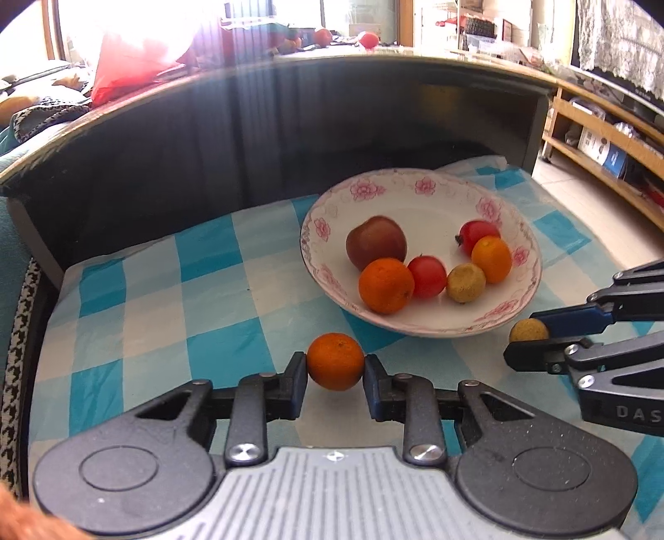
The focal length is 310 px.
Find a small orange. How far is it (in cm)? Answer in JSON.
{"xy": [335, 362], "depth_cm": 13.5}
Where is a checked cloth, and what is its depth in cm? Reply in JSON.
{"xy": [166, 299], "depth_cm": 22.3}
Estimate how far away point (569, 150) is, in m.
0.86
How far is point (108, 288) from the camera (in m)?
0.23
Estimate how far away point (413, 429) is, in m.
0.07
